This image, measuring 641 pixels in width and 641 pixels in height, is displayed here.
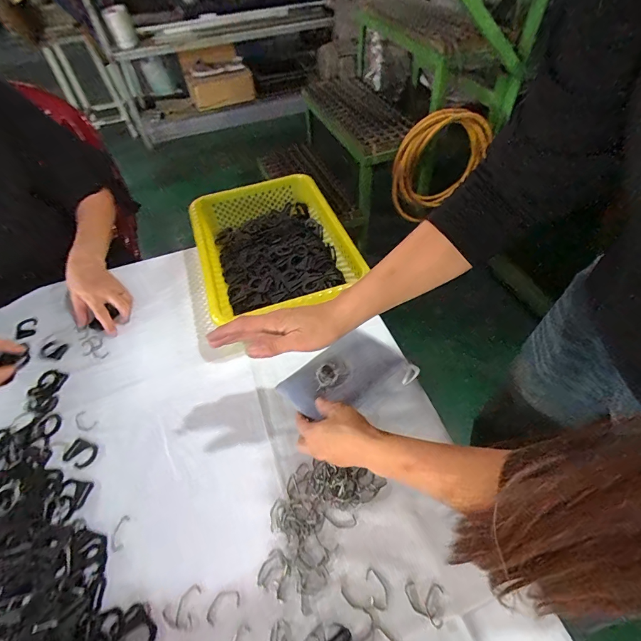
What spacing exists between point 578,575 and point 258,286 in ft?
1.82

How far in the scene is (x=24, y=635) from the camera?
0.36 meters

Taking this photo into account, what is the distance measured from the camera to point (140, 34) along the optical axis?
1693 mm

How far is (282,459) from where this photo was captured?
478mm

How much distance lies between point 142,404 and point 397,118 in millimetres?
1942

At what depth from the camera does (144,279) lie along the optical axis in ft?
2.25

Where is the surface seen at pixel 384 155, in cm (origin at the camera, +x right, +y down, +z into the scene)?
(22.6, -58.0, 125.4)

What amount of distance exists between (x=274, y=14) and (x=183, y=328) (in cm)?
215.1

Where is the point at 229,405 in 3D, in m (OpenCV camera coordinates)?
(-0.136, 0.127, 0.533)

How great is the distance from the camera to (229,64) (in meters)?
2.17

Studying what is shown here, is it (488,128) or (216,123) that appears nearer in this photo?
(488,128)

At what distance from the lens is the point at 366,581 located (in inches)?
15.38

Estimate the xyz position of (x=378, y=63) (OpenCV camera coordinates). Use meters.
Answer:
(0.287, -1.273, 1.761)

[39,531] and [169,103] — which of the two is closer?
[39,531]

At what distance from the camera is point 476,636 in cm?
36.0

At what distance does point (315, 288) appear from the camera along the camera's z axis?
2.104ft

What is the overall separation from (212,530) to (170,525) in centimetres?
5.1

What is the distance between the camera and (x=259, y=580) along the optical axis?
400 mm

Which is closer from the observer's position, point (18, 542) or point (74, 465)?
point (18, 542)

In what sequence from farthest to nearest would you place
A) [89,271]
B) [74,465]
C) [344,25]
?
[344,25] → [89,271] → [74,465]

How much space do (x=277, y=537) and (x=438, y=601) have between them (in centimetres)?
18.6

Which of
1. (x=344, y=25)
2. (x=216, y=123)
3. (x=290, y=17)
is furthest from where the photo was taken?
(x=216, y=123)

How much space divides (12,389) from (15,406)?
0.102 feet
